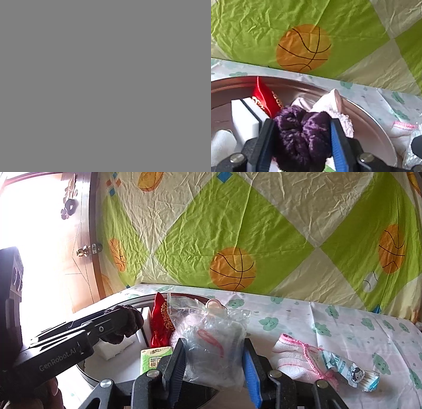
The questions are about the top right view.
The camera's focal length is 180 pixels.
**Question:** What's the front-to-back distance from the white sponge block @ (243, 118) to the surface at (400, 73), relative to the camera in mm?
**Answer:** 380 mm

**Question:** What's the front-to-back distance from the fuzzy dark purple knitted scrunchie @ (302, 141) to the surface at (304, 54), relative to the camera in mm?
**Answer:** 382 mm

**Question:** What's the front-to-back distance from the surface at (234, 81) to the surface at (374, 113), relative to the camera in mm?
**Answer:** 153 mm

**Question:** What's the front-to-back distance from the surface at (257, 167) to the surface at (259, 43), relative to the camera in mm?
**Answer:** 389 mm

**Question:** Please tell me the depth of the surface at (282, 62) as seen from the camera. Use mm.
**Answer:** 500 mm

**Question:** In three-dimensional space, how far apart are the fuzzy dark purple knitted scrunchie @ (302, 141) and the white sponge block @ (243, 118) in mm?
**Answer:** 113 mm

